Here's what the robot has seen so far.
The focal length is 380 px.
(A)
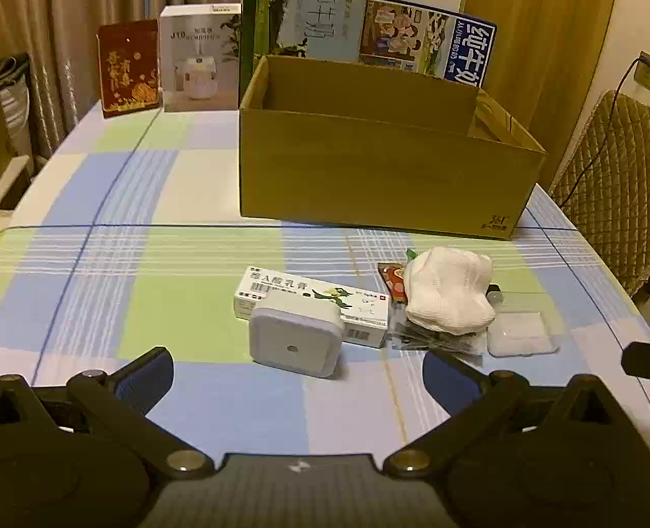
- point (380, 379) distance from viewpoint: 293mm.
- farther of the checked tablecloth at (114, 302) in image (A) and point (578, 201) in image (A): Point (578, 201) in image (A).
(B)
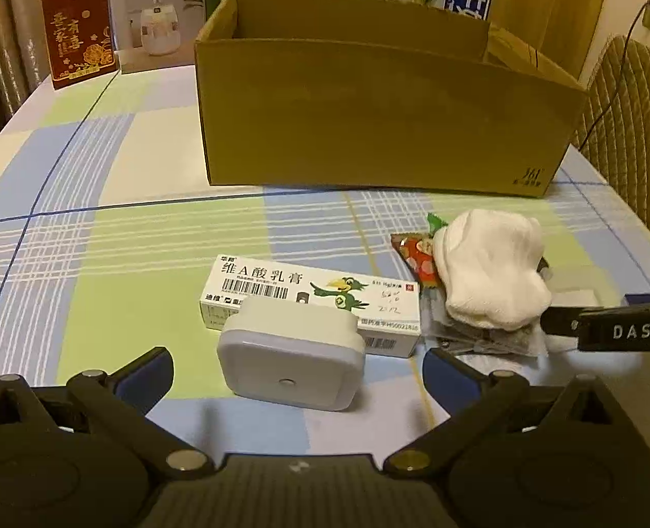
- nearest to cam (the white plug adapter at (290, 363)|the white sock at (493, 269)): The white plug adapter.
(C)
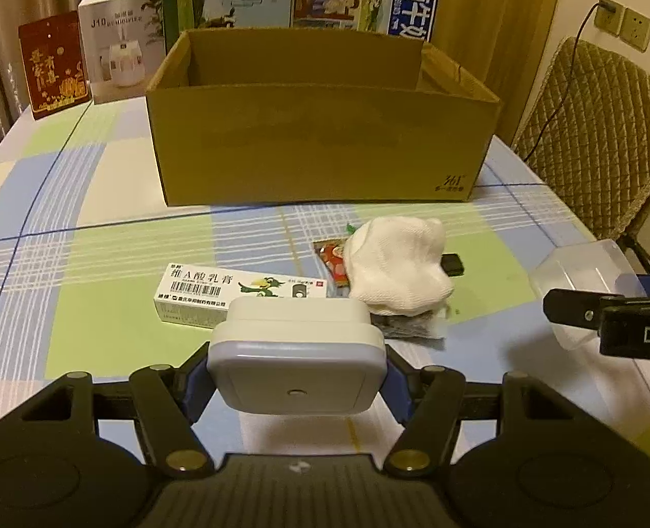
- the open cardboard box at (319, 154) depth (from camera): 345mm.
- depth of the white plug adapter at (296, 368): 116mm.
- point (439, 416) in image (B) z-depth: 201mm.
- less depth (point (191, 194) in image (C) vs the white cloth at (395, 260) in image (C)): The white cloth at (395, 260) in image (C).
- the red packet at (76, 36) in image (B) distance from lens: 392mm.
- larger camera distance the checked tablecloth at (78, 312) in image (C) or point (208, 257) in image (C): Point (208, 257) in image (C).
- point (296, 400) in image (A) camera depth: 270mm.
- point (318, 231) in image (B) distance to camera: 292mm.
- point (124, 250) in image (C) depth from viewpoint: 319mm.
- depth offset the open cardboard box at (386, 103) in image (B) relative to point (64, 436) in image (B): 207mm.
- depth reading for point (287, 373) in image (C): 118mm.
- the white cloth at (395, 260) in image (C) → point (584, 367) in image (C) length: 213mm.
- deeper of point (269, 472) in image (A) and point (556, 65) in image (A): Point (556, 65) in image (A).
